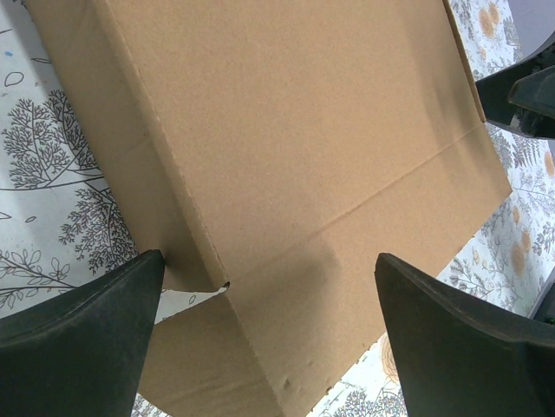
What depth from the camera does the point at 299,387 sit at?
0.503 feet

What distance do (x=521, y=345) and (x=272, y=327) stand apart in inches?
4.01

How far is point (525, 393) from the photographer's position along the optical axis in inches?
2.41

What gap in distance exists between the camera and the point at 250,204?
0.504ft

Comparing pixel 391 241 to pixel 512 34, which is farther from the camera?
pixel 512 34

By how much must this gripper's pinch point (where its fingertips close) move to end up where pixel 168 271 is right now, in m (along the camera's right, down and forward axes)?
(-0.044, 0.007, 0.010)

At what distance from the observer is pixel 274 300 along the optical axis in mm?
154

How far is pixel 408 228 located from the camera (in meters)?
0.22

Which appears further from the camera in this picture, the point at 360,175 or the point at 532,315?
the point at 532,315

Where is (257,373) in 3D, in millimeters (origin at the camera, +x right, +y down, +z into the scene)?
(-8, 66, 147)

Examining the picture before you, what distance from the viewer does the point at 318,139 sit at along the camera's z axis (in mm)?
185

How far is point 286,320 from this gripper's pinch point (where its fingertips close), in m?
0.03

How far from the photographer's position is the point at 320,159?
183mm

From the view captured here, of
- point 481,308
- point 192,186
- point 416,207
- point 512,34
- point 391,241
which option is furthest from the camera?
point 512,34

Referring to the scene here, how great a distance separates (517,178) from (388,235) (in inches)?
14.85

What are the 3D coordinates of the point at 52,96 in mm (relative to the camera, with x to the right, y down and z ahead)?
(-98, -49, 161)

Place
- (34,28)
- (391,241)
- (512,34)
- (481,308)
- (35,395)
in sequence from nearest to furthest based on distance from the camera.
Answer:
1. (35,395)
2. (481,308)
3. (34,28)
4. (391,241)
5. (512,34)

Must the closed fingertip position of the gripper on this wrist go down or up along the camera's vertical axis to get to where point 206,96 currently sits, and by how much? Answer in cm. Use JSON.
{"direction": "up", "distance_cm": 6.5}

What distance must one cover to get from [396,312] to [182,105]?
109 millimetres

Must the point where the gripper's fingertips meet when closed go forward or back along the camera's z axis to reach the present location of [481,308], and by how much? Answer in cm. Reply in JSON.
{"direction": "back", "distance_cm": 5.9}

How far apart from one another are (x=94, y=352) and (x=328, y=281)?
10.7 centimetres

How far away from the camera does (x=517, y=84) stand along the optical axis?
0.703 ft

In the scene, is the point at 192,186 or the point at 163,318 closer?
the point at 192,186

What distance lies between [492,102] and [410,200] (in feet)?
0.49

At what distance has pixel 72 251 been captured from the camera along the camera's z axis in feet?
0.52

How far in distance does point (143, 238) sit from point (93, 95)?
64mm

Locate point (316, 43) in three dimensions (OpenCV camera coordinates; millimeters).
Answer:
(20, -86, 196)
